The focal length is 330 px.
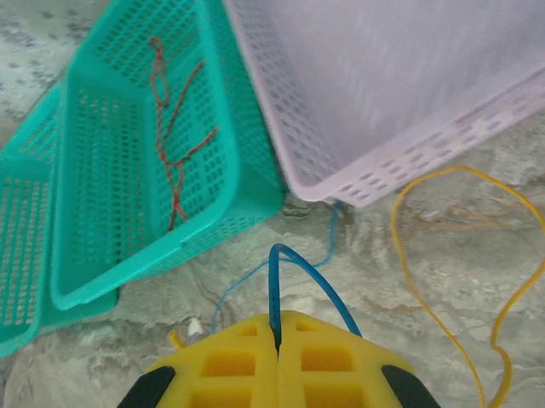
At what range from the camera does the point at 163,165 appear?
1.445 feet

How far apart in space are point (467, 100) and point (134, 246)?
1.192 ft

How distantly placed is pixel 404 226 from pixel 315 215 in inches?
2.95

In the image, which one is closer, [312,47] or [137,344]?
[312,47]

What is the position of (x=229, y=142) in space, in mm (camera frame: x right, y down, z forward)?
(-28, -40, 212)

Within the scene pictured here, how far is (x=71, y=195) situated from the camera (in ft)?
1.226

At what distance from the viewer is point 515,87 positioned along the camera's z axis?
148 mm

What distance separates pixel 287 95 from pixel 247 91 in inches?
1.62

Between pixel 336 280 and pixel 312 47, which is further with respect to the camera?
pixel 312 47

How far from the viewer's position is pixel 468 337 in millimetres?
201

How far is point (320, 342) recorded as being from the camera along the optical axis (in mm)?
73

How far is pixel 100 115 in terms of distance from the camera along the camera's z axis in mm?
447

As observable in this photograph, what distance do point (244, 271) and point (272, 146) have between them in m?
0.126

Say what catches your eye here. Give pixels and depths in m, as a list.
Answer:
- lilac basket [409, 162]: 0.207 m

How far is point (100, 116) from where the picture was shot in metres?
0.447

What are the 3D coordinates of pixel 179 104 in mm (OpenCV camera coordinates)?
(-127, -134, 446)

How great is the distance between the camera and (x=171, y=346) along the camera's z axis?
359mm

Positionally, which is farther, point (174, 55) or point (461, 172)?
point (174, 55)
